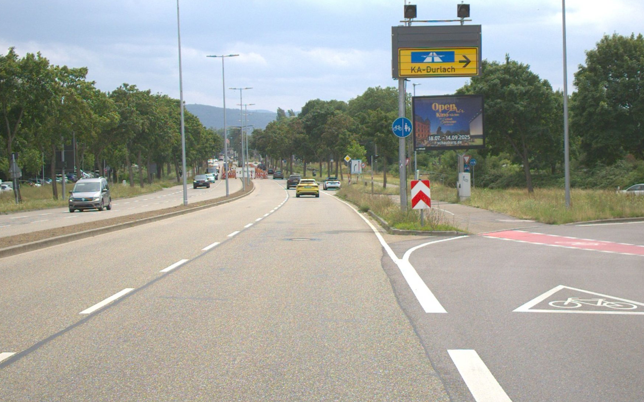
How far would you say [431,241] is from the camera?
95.8ft

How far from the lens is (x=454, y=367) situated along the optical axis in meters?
10.1

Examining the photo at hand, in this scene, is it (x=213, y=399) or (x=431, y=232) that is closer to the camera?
(x=213, y=399)

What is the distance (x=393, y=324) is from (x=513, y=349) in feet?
6.80

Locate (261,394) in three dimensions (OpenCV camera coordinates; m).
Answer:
(-0.42, 1.33, 8.71)

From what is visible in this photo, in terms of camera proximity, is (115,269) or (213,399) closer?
(213,399)

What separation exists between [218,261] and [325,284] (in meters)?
4.75

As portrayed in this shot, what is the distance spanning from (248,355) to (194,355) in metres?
0.47

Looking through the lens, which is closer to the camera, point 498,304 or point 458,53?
point 498,304

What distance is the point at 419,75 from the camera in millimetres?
36703

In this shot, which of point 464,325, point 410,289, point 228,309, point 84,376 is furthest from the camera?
point 410,289

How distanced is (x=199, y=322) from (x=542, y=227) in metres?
25.8

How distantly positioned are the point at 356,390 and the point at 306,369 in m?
0.94

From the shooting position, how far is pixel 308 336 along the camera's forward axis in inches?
466

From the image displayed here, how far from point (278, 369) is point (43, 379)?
1809mm

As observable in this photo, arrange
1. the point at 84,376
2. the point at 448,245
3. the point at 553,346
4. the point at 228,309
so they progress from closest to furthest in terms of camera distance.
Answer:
the point at 84,376, the point at 553,346, the point at 228,309, the point at 448,245

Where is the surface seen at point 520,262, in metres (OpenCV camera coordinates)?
(3.61, 1.11, 22.95)

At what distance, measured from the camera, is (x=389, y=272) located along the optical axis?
19.9 meters

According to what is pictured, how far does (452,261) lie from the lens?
22670mm

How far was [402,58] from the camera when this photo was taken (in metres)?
36.6

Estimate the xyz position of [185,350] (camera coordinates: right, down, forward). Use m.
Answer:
(-1.18, 1.29, 10.98)

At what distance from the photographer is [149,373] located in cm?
977

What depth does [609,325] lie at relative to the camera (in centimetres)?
1302
